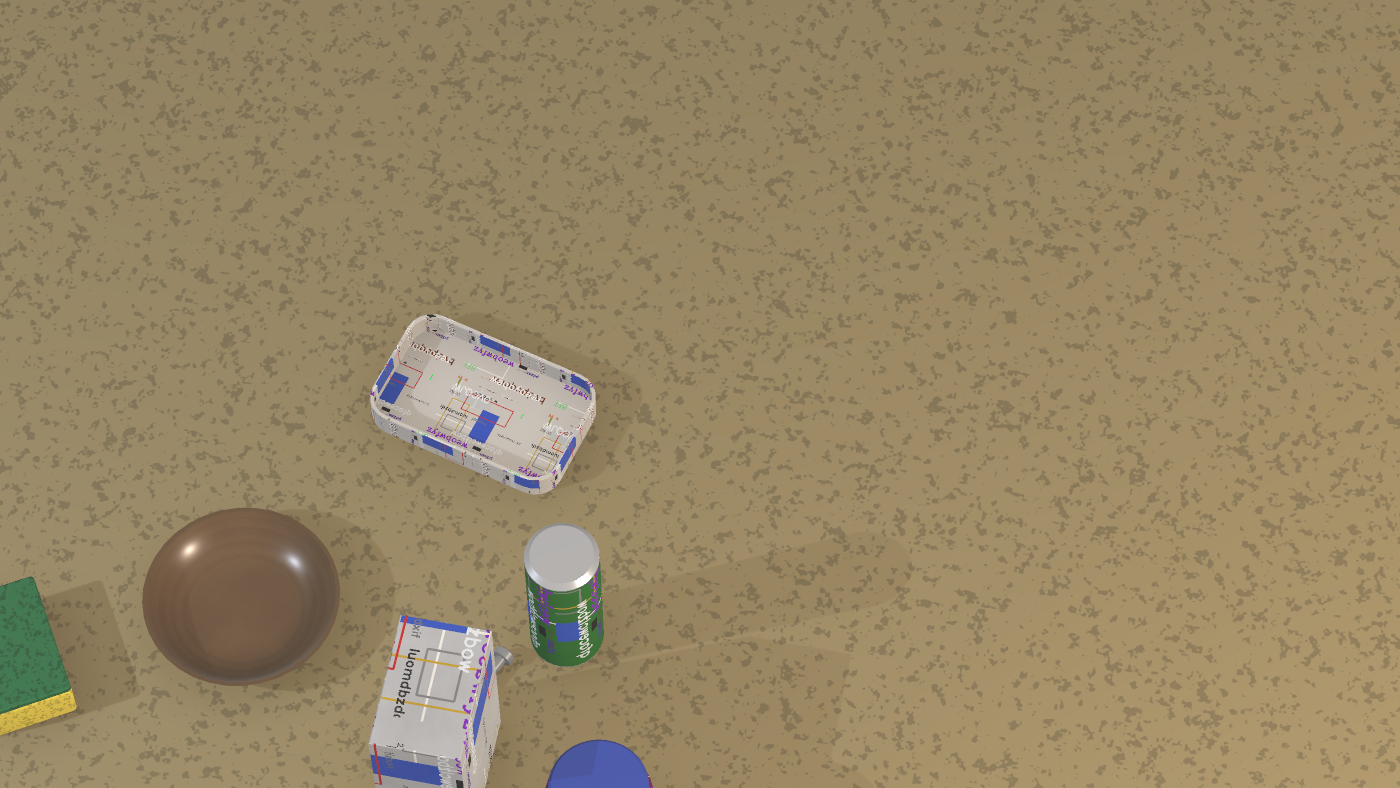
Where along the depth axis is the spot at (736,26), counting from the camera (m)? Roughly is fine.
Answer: 3.6m
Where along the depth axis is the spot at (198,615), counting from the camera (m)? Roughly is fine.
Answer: 3.3m
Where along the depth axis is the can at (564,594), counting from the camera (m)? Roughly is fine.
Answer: 3.2m
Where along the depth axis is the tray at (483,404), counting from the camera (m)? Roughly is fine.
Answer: 3.4m
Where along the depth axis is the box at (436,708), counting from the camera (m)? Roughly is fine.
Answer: 3.1m
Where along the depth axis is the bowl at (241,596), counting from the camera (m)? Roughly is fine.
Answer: 3.3m
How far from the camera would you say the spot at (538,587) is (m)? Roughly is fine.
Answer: 3.2m
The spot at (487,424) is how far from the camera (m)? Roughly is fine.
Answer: 3.4m
